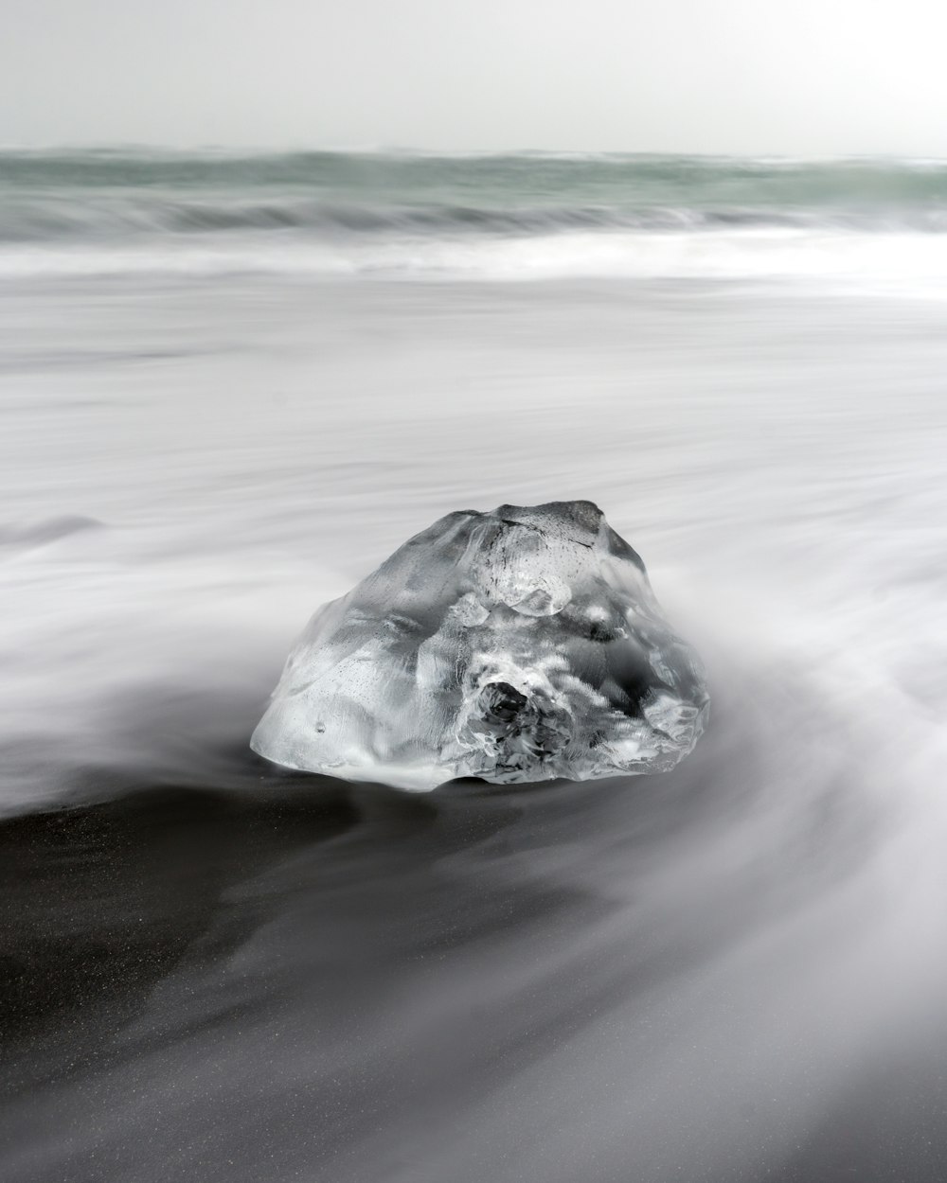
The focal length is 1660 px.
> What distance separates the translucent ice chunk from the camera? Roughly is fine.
From where the picture was taken, the translucent ice chunk is about 245 cm away.
